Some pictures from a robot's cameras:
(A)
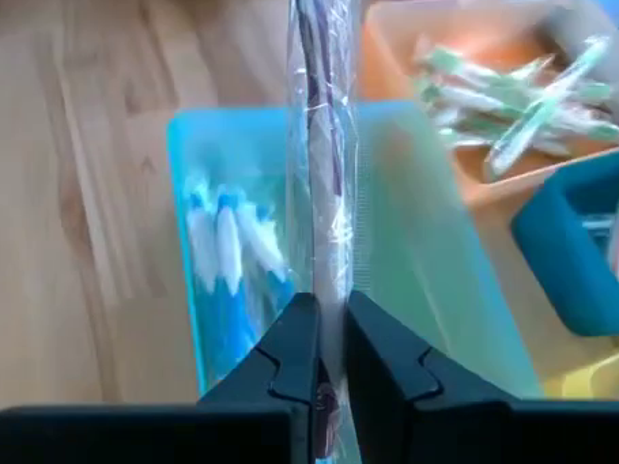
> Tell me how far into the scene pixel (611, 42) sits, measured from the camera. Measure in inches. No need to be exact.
About 17 in.
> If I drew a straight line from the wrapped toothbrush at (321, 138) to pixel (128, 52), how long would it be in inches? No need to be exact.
About 13 in.
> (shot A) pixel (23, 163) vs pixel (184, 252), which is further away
Pixel (23, 163).
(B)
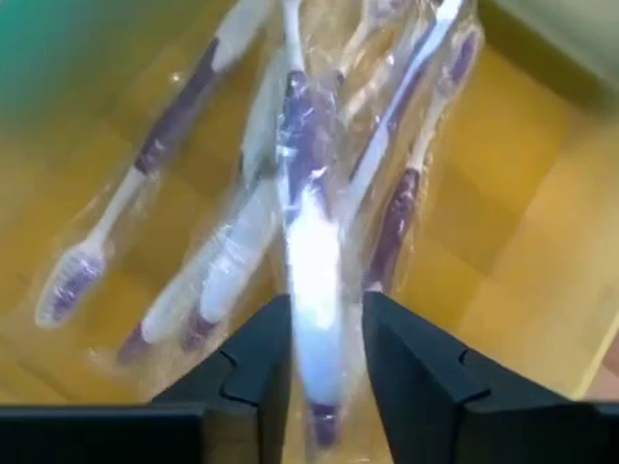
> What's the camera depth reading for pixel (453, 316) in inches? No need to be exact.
About 7 in.
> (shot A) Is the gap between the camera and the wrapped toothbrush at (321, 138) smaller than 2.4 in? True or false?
False.
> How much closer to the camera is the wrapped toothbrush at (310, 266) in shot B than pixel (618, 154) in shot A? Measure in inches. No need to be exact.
9 in.
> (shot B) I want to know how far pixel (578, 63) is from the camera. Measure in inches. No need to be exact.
About 8 in.
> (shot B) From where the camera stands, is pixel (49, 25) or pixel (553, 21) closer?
Pixel (49, 25).
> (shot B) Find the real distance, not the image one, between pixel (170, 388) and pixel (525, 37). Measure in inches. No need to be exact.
About 8 in.
